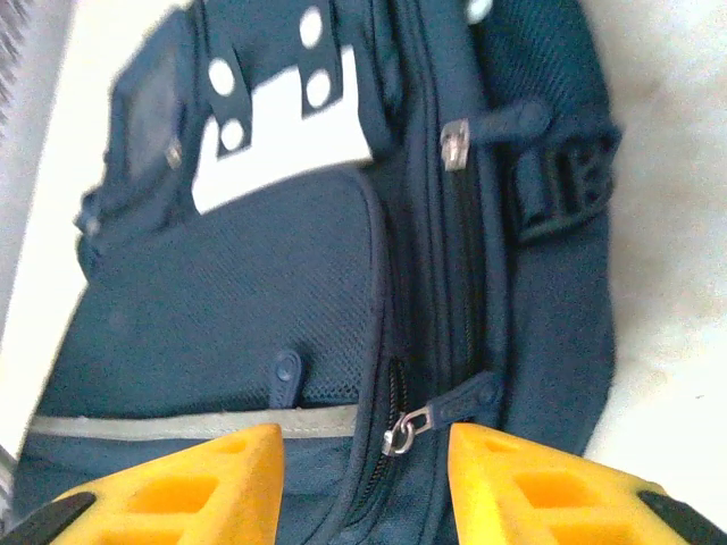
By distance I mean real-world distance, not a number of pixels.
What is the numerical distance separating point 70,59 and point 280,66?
0.56 meters

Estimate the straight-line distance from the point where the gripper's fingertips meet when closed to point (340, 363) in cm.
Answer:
5.7

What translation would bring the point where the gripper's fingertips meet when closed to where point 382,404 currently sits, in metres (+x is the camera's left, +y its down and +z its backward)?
(-0.005, 0.005, -0.047)

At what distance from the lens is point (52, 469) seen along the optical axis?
0.752 ft

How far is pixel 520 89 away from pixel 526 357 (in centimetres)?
10.1

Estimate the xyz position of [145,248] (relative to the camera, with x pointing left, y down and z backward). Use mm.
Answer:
(123, -16, -251)

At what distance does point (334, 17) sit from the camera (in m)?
0.21

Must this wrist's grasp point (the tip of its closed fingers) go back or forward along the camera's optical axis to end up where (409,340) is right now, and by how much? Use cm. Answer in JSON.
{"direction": "forward", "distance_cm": 6.3}

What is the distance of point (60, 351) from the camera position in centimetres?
27.3

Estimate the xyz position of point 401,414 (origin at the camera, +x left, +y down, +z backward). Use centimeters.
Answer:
(-1.2, 4.4, -14.2)

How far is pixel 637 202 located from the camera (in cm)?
18.5

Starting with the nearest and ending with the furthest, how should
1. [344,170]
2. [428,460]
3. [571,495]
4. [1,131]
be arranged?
[571,495]
[428,460]
[344,170]
[1,131]

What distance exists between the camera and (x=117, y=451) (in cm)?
19.7

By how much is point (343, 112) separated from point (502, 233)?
0.09 metres

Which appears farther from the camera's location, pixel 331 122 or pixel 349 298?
pixel 331 122

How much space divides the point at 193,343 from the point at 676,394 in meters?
0.20

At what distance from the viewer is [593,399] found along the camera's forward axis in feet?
0.52

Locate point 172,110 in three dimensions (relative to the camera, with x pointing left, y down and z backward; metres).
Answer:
(0.125, -0.108, -0.289)

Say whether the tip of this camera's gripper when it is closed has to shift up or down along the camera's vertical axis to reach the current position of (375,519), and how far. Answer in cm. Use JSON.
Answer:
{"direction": "down", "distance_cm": 4.4}

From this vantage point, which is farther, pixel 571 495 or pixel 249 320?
pixel 249 320

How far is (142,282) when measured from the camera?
0.24m

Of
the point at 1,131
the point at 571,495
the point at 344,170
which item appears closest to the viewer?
the point at 571,495

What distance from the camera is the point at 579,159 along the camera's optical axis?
0.520 ft

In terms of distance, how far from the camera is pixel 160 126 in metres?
0.30

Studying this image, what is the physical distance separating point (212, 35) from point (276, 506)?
0.884ft

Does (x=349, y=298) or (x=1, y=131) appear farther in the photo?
(x=1, y=131)

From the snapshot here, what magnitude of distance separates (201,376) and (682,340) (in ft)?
0.64
